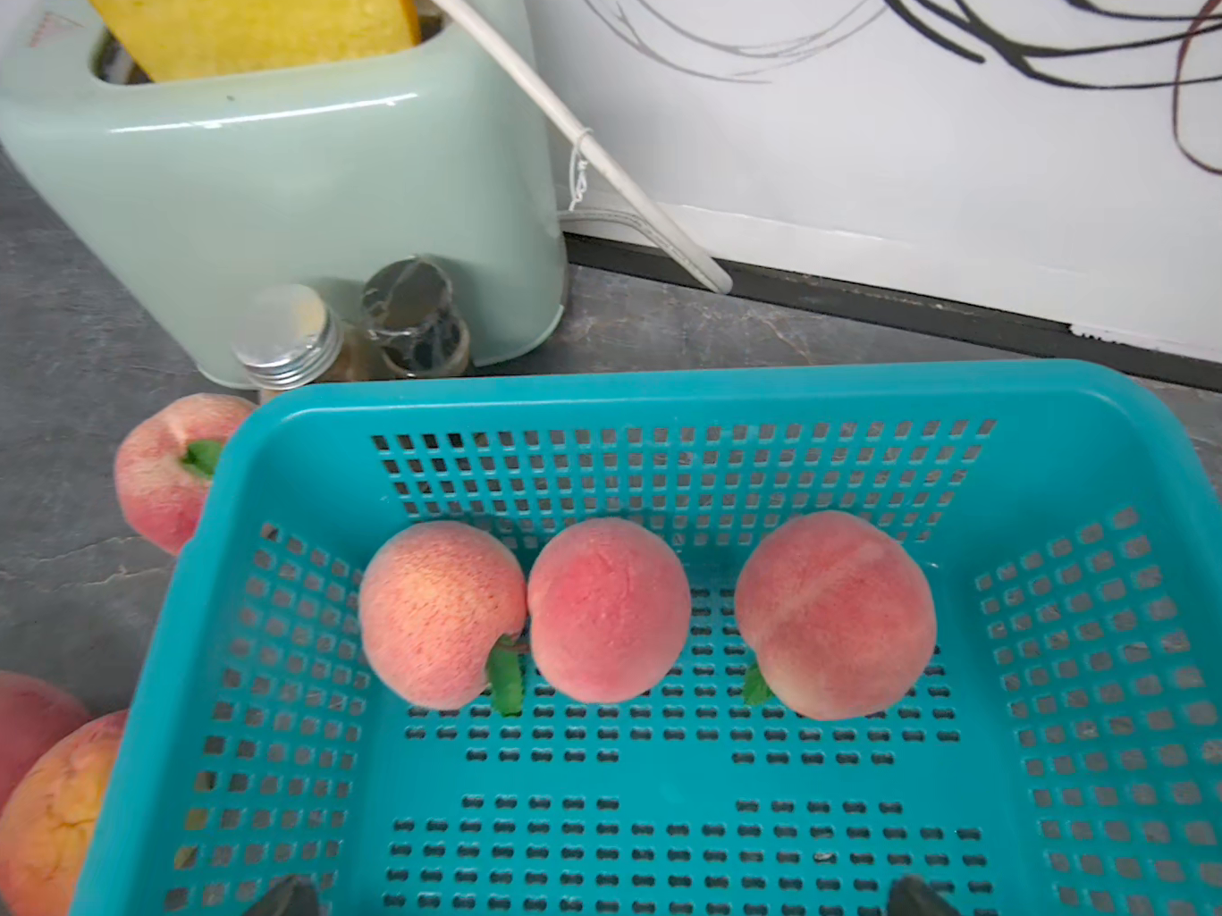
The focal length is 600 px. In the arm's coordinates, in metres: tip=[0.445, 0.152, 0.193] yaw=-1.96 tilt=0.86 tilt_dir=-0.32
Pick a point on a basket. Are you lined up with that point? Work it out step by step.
Basket: pixel (627, 871)
Where the gripper would land if lowered straight down: (634, 800)
Gap right in the image: about -0.003 m
Gap up in the image: about -0.026 m
Image right, in the arm's axes = (cos(yaw), sin(yaw)) = (cos(-1.96), sin(-1.96)) = (-0.379, -0.925)
Image up, in the arm's axes = (-sin(yaw), cos(yaw)) = (0.925, -0.379)
Move = gap right * image right + gap up * image up = -0.003 * (-0.379, -0.925) + (-0.026) * (0.925, -0.379) = (-0.023, 0.013) m
New position = tip + move = (0.445, 0.152) + (-0.023, 0.013) = (0.422, 0.165) m
Distance to move = sqrt((-0.023)^2 + 0.013^2) = 0.026 m
Lined up (within 0.02 m)? 0.026 >= 0.02, so no
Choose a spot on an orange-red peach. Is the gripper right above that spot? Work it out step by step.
Orange-red peach: pixel (609, 584)
Where the gripper would land if lowered straight down: (634, 800)
Gap right in the image: about -0.007 m
Gap up in the image: about 0.073 m
Image right, in the arm's axes = (cos(yaw), sin(yaw)) = (cos(-1.96), sin(-1.96)) = (-0.379, -0.925)
Image up, in the arm's axes = (-sin(yaw), cos(yaw)) = (0.925, -0.379)
Move = gap right * image right + gap up * image up = -0.007 * (-0.379, -0.925) + 0.073 * (0.925, -0.379) = (0.070, -0.021) m
New position = tip + move = (0.445, 0.152) + (0.070, -0.021) = (0.515, 0.131) m
Distance to move = sqrt(0.070^2 + (-0.021)^2) = 0.073 m
Lined up (within 0.02 m)? 0.073 >= 0.02, so no
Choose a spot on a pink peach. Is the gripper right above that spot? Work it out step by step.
Pink peach: pixel (167, 454)
Where the gripper would land if lowered straight down: (634, 800)
Gap right in the image: about -0.215 m
Gap up in the image: about 0.135 m
Image right, in the arm's axes = (cos(yaw), sin(yaw)) = (cos(-1.96), sin(-1.96)) = (-0.379, -0.925)
Image up, in the arm's axes = (-sin(yaw), cos(yaw)) = (0.925, -0.379)
Move = gap right * image right + gap up * image up = -0.215 * (-0.379, -0.925) + 0.135 * (0.925, -0.379) = (0.206, 0.148) m
New position = tip + move = (0.445, 0.152) + (0.206, 0.148) = (0.651, 0.300) m
Distance to move = sqrt(0.206^2 + 0.148^2) = 0.254 m
Lined up (within 0.02 m)? 0.254 >= 0.02, so no
